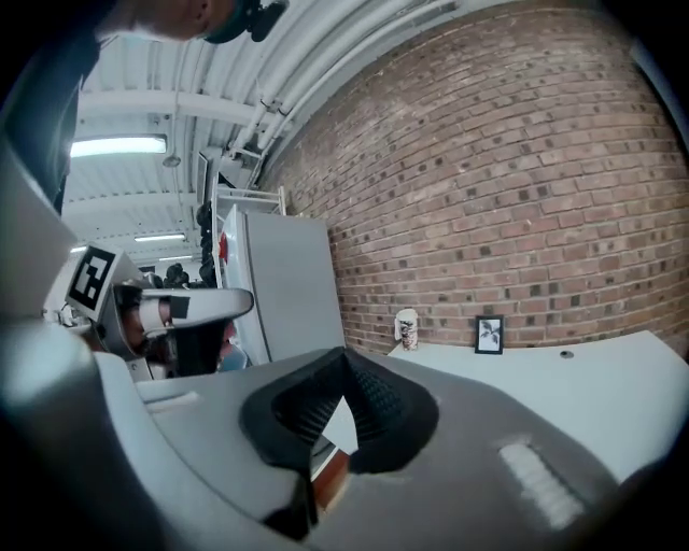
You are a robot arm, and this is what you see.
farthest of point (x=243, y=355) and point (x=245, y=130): point (x=245, y=130)
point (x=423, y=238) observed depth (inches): 26.1
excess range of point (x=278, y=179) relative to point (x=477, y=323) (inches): 39.6
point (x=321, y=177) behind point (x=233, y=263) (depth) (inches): 14.7
